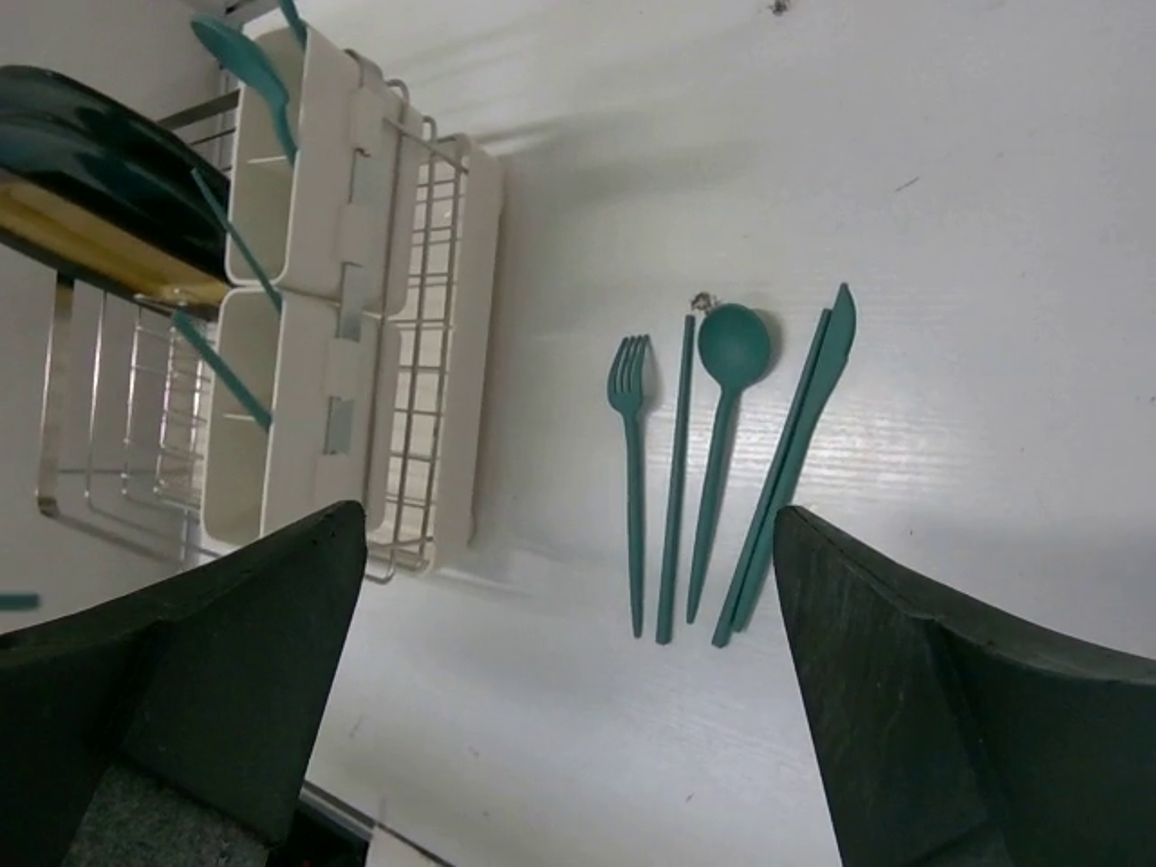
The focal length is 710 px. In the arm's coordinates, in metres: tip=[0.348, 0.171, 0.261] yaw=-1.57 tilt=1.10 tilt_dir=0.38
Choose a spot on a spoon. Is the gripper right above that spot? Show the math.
Spoon: pixel (732, 335)
Where the gripper would land: (877, 509)
Offset right in the image ≈ -0.067 m
Offset up in the image ≈ 0.092 m
Image right, in the arm's axes = (cos(yaw), sin(yaw)) = (cos(-1.57), sin(-1.57)) = (0.001, -1.000)
Image up, in the arm's axes = (-sin(yaw), cos(yaw)) = (1.000, 0.001)
Move = offset right · image right + offset up · image up = -0.067 · (0.001, -1.000) + 0.092 · (1.000, 0.001) = (0.092, 0.067) m
Target = tip + move = (0.348, 0.171) + (0.092, 0.067) = (0.440, 0.238) m
Distance to move = √(0.092² + 0.067²) = 0.114 m
Lined up (within 0.02 m)? 0.114 ≥ 0.02, so no
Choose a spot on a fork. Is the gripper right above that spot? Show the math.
Fork: pixel (624, 383)
Where the gripper would land: (877, 509)
Offset right in the image ≈ -0.138 m
Offset up in the image ≈ 0.073 m
Image right, in the arm's axes = (cos(yaw), sin(yaw)) = (cos(-1.57), sin(-1.57)) = (0.001, -1.000)
Image up, in the arm's axes = (-sin(yaw), cos(yaw)) = (1.000, 0.001)
Move = offset right · image right + offset up · image up = -0.138 · (0.001, -1.000) + 0.073 · (1.000, 0.001) = (0.073, 0.138) m
Target = tip + move = (0.348, 0.171) + (0.073, 0.138) = (0.421, 0.309) m
Distance to move = √(0.073² + 0.138²) = 0.156 m
Lined up (within 0.02 m)? 0.156 ≥ 0.02, so no
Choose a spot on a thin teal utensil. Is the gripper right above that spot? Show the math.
Thin teal utensil: pixel (663, 633)
Where the gripper would land: (877, 509)
Offset right in the image ≈ -0.118 m
Offset up in the image ≈ -0.071 m
Image right, in the arm's axes = (cos(yaw), sin(yaw)) = (cos(-1.57), sin(-1.57)) = (0.001, -1.000)
Image up, in the arm's axes = (-sin(yaw), cos(yaw)) = (1.000, 0.001)
Move = offset right · image right + offset up · image up = -0.118 · (0.001, -1.000) + (-0.071) · (1.000, 0.001) = (-0.071, 0.118) m
Target = tip + move = (0.348, 0.171) + (-0.071, 0.118) = (0.277, 0.289) m
Distance to move = √((-0.071)² + 0.118²) = 0.138 m
Lined up (within 0.02 m)? 0.138 ≥ 0.02, so no
